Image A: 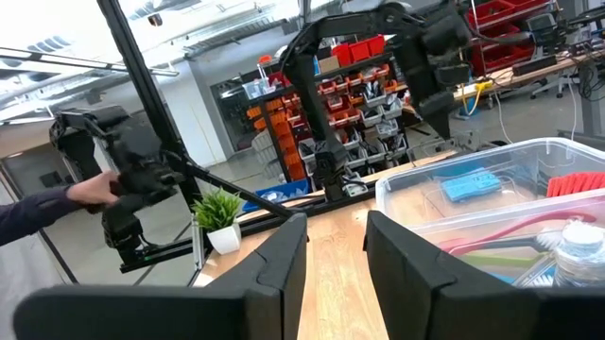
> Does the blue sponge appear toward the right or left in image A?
right
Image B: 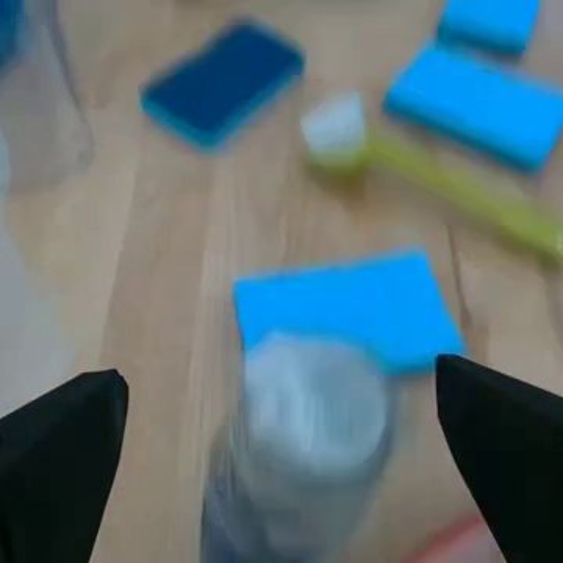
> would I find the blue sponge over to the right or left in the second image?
right
